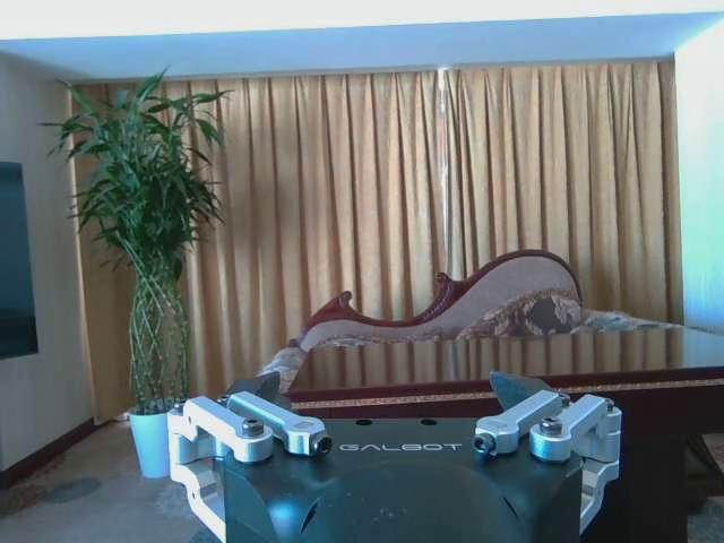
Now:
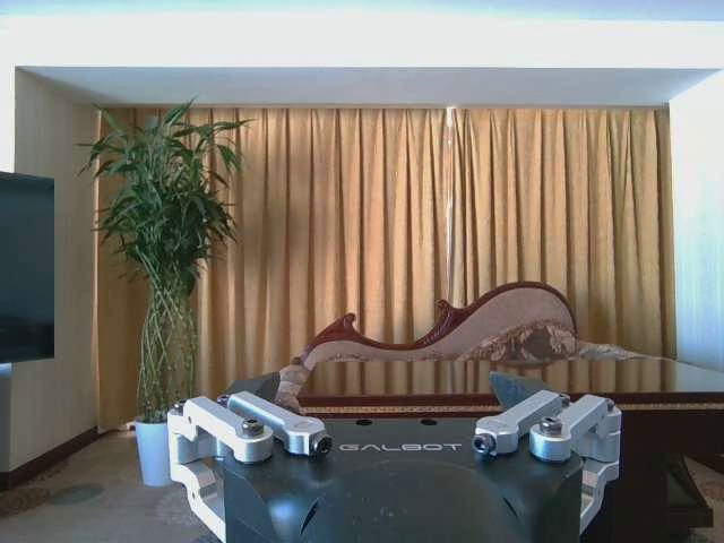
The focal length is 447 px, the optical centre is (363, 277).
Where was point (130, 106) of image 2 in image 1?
[101, 82]
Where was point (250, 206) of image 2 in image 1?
[236, 183]
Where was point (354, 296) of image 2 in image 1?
[350, 273]
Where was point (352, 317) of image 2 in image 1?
[348, 295]
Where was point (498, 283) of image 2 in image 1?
[498, 252]
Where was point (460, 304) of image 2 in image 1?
[460, 277]
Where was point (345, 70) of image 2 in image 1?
[328, 31]
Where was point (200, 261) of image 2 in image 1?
[186, 245]
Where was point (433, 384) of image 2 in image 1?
[435, 368]
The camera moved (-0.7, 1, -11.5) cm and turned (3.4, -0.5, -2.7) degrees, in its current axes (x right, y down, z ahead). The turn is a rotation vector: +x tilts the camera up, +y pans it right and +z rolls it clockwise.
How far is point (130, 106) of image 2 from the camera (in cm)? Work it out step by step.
Match in image 1: (101, 82)
Lens distortion: small
Without the rotation = (101, 82) rotated by (-3.4, 0.5, 2.7) degrees = (121, 102)
Shift in x = 121 - 130 = -9 px, too small to triangulate
Depth ≈ 307.9 cm
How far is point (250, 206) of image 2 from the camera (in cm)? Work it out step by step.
Match in image 1: (236, 183)
Lens distortion: small
Without the rotation = (236, 183) rotated by (-3.4, 0.5, 2.7) degrees = (245, 205)
Shift in x = 245 - 250 = -5 px, too small to triangulate
Depth ≈ 319.4 cm
